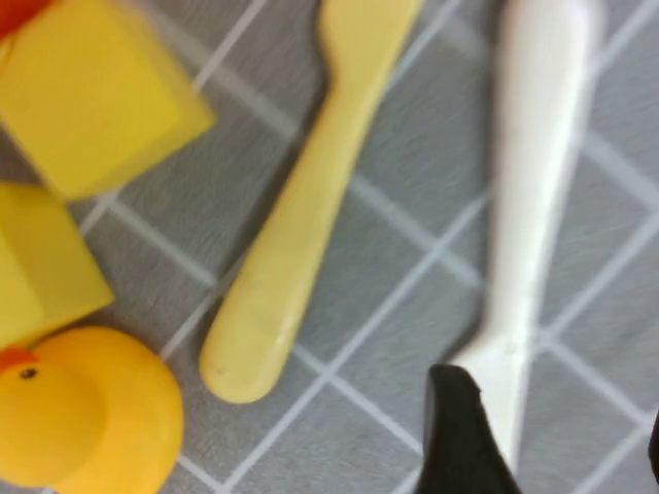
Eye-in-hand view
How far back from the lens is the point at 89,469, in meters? about 0.160m
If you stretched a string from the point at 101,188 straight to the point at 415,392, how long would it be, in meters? about 0.102m
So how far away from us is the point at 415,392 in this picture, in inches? about 7.1in
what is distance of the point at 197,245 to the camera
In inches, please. about 6.9in
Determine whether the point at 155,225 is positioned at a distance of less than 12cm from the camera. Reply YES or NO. NO
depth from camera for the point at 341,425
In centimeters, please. about 18.2cm
